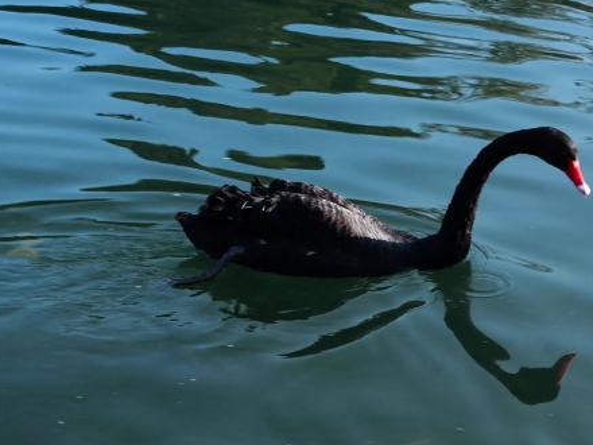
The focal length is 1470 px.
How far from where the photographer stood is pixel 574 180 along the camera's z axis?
23.2 ft

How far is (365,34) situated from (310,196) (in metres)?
5.45

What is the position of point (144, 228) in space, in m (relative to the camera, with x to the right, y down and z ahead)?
(-0.78, 0.03, 7.52)

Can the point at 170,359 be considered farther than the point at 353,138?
No

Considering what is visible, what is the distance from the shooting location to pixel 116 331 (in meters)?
6.21

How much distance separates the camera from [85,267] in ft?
22.5

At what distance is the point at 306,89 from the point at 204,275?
12.7 ft

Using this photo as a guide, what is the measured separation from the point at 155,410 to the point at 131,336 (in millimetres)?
689

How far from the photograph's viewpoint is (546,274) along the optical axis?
727 centimetres

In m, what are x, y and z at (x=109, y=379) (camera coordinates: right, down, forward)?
(-0.74, 0.62, 5.79)

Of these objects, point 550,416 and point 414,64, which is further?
point 414,64

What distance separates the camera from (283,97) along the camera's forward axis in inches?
401

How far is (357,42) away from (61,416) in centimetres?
703

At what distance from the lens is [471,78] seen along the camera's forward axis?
1099cm

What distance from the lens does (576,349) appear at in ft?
21.1

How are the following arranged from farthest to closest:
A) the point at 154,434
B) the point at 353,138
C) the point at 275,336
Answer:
the point at 353,138 → the point at 275,336 → the point at 154,434

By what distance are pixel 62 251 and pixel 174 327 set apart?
3.33 feet

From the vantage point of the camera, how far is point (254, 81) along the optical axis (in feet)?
34.6

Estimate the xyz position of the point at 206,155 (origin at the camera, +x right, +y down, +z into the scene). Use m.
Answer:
(-0.53, -0.40, 8.76)

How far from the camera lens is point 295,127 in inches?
373

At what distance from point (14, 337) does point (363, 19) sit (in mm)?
7339

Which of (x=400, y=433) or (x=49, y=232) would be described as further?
(x=49, y=232)

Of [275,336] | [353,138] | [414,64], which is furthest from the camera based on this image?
[414,64]
